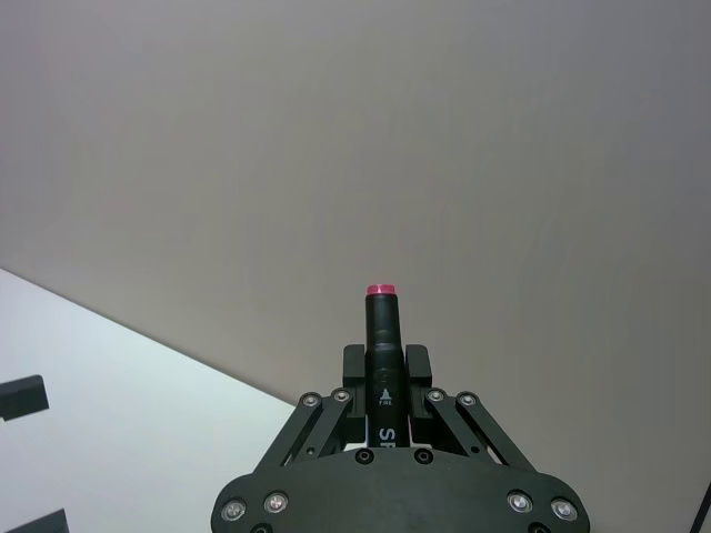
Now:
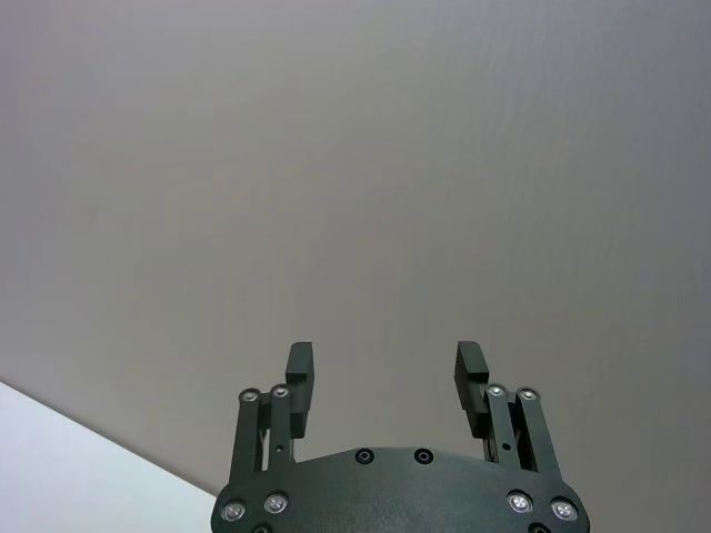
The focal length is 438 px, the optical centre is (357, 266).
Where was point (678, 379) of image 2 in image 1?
[672, 269]
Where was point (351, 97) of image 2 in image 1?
[341, 18]
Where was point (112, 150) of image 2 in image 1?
[142, 102]
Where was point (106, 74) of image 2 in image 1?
[123, 28]
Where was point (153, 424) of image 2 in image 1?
[215, 340]
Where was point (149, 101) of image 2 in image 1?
[164, 50]
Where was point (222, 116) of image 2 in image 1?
[228, 55]
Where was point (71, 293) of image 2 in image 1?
[133, 235]
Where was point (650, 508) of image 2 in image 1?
[643, 389]
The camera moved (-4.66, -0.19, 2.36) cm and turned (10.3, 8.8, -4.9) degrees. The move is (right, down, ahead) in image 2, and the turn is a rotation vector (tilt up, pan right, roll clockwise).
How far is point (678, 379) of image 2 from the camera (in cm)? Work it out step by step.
Match in image 1: (672, 269)
Lens distortion: small
Without the rotation = (672, 269) rotated by (-10.3, -8.8, 4.9) degrees = (580, 367)
Disparity in x = 580 - 678 = -98 px
Pixels from centre = 580 - 357 = 223 px
Depth = (focal length × move right - pixels from centre × move ahead) / disparity = (438 × (-4.66) - 223 × 2.36) / (-98) = (-2041.08 - 526.28) / (-98) = -2567.36 / (-98) = 26.2 cm
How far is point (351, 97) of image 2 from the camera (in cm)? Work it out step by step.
Match in image 1: (341, 18)
Lens distortion: small
Without the rotation = (341, 18) rotated by (-10.3, -8.8, 4.9) degrees = (293, 108)
Disparity in x = 293 - 351 = -58 px
Pixels from centre = 293 - 357 = -64 px
Depth = (focal length × move right - pixels from centre × move ahead) / disparity = (438 × (-4.66) - (-64) × 2.36) / (-58) = (-2041.08 - (-151.04)) / (-58) = -1890.04 / (-58) = 32.6 cm
